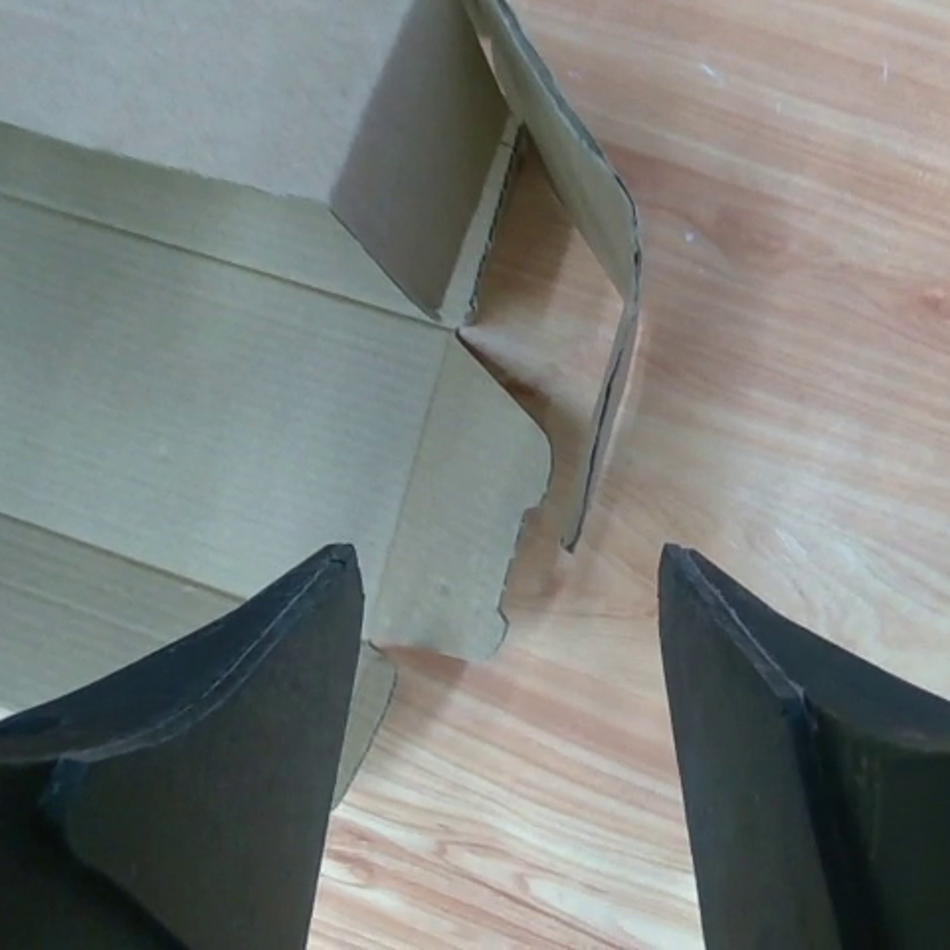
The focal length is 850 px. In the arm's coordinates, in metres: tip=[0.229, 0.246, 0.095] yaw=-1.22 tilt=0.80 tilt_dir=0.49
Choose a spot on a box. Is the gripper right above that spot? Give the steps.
Box: pixel (99, 311)
Where the gripper would land: (535, 512)
Gap right in the picture ~ -0.124 m
Gap up in the picture ~ 0.057 m
Picture right, in the arm's axes = (cos(yaw), sin(yaw)) = (cos(-1.22), sin(-1.22)) = (0.344, -0.939)
Picture up, in the arm's axes = (-sin(yaw), cos(yaw)) = (0.939, 0.344)
Move = gap right * picture right + gap up * picture up = -0.124 * (0.344, -0.939) + 0.057 * (0.939, 0.344) = (0.011, 0.136) m
New position = tip + move = (0.229, 0.246) + (0.011, 0.136) = (0.240, 0.382) m
Distance to move = sqrt(0.011**2 + 0.136**2) = 0.136 m
Lined up (within 0.02 m)? 0.136 >= 0.02, so no
